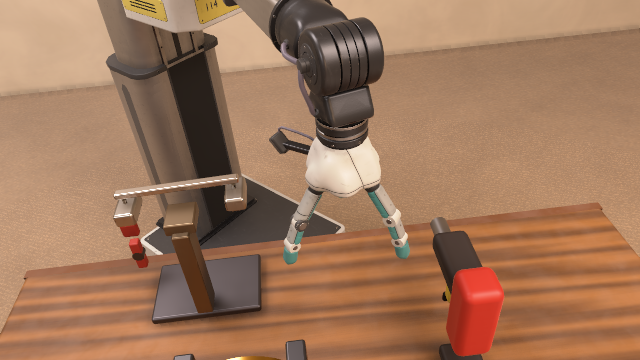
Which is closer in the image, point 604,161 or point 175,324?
point 175,324

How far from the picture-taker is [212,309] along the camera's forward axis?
80.4 cm

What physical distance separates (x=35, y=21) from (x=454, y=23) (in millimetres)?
2602

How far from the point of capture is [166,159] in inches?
59.24

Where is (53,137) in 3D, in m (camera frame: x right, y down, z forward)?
(-1.509, -0.241, 2.807)

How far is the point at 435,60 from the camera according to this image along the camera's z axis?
10.610 ft

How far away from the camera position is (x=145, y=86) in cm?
134.9

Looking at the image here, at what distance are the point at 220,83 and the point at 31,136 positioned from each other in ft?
6.098

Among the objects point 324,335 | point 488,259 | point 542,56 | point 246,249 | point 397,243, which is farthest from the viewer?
point 542,56

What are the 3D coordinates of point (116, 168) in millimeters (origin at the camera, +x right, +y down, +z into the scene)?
(-1040, -59, 2533)

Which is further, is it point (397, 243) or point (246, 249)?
point (246, 249)

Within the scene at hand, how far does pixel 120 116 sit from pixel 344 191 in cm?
269.8

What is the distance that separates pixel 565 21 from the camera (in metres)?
3.318

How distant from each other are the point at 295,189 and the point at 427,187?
0.606 meters

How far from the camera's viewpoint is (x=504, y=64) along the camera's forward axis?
3.128m

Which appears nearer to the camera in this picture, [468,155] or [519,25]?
[468,155]

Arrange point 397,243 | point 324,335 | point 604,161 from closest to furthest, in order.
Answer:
point 397,243 < point 324,335 < point 604,161

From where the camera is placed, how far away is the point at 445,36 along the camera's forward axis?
10.820ft

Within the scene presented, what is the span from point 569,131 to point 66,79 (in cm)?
302.4

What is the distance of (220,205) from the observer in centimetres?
173.6

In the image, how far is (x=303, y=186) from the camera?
2.322m

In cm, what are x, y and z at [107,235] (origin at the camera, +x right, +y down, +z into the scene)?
(-92.3, 24.1, 215.2)

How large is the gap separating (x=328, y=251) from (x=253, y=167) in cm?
159.8
